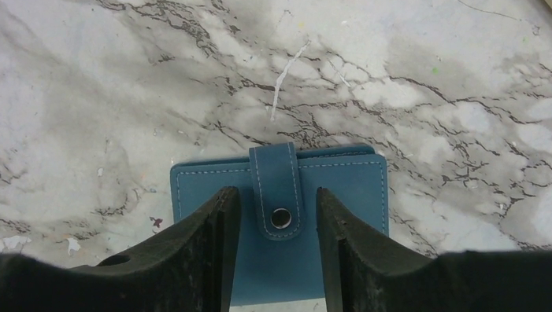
### Is distance camera to pixel (0, 121) smaller than 30 cm?
yep

### depth check: pixel (228, 195) beyond pixel (76, 174)?
nope

### Quick one: depth of pixel (319, 147)? Use centimeters.
17.6 cm

### Depth reading at pixel (320, 144)? Use centimeters.
17.6 cm

### Depth of pixel (72, 154) from the viewer? Use centimeters.
17.6 cm

